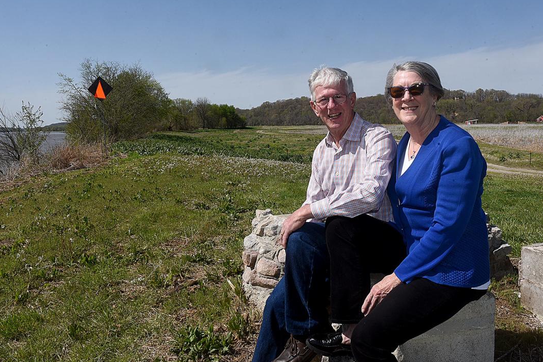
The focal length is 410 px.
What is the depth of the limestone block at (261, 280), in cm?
414.8
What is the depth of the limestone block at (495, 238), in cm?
475.8
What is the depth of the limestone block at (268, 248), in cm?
416.0
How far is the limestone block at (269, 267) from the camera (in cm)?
405.5
